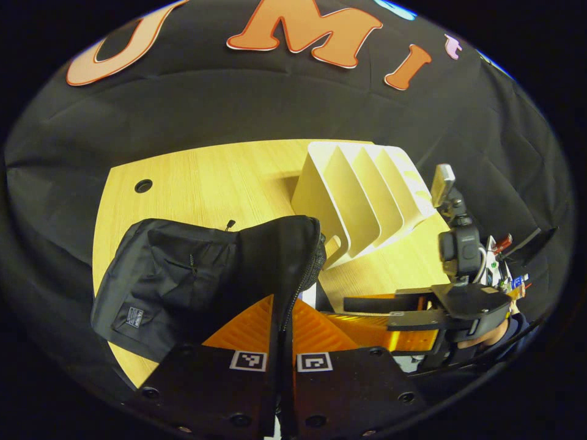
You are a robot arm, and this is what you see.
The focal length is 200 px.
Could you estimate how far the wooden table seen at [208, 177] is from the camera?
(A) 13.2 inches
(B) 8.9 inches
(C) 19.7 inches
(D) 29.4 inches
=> C
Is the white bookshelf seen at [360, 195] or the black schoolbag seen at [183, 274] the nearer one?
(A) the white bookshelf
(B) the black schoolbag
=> B
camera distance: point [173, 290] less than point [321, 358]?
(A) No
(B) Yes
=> A
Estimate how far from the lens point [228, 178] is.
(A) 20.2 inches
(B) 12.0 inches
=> A
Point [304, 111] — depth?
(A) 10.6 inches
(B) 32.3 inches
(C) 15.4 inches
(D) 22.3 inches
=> D
